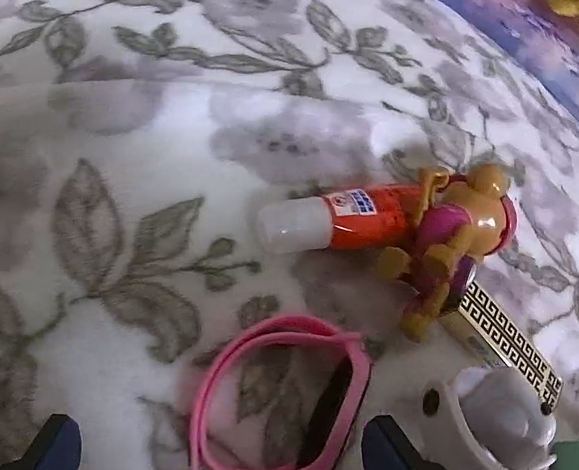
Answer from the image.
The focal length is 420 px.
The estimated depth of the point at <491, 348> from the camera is 15.9 cm.
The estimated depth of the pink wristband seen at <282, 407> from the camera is 13.3 cm.
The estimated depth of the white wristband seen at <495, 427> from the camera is 13.1 cm.
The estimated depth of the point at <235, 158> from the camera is 16.8 cm.
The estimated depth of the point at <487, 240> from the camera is 16.2 cm.
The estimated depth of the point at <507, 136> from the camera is 24.8 cm.
